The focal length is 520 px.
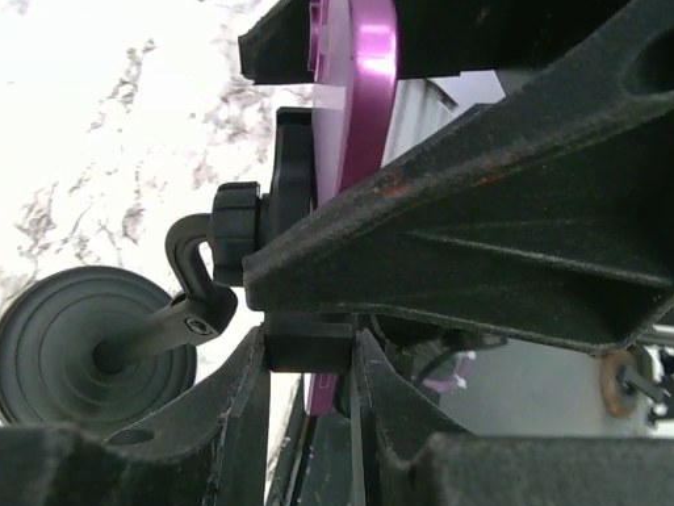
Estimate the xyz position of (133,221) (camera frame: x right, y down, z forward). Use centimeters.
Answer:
(-13.4, -2.0, 33.8)

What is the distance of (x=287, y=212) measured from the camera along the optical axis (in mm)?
135

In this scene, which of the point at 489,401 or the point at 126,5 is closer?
the point at 126,5

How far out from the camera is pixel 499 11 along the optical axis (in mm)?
149

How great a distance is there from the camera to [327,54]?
0.109 m

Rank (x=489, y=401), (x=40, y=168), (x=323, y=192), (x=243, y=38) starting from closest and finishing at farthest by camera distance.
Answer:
1. (x=323, y=192)
2. (x=243, y=38)
3. (x=40, y=168)
4. (x=489, y=401)

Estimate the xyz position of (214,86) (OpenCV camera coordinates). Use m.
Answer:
(-0.097, -0.133, 0.415)

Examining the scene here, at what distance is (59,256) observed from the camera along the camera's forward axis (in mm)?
302

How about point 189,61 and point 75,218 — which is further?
point 189,61

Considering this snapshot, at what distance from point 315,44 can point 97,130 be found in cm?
25.7

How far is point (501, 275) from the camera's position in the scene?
0.106 metres

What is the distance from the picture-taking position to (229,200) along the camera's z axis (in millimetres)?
144

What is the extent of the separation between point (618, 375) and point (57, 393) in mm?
671

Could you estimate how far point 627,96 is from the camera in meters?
0.067

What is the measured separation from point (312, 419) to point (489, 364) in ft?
0.773

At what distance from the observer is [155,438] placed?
0.237ft

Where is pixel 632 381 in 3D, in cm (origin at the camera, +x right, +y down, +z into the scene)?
(39.6, 17.2, 67.6)

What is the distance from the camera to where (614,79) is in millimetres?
69

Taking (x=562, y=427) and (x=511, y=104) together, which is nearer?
(x=511, y=104)

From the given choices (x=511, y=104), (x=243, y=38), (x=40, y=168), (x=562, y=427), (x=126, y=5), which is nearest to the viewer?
(x=511, y=104)

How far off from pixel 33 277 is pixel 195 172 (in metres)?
0.135

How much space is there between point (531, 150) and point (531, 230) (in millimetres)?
25

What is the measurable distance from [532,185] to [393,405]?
44 mm
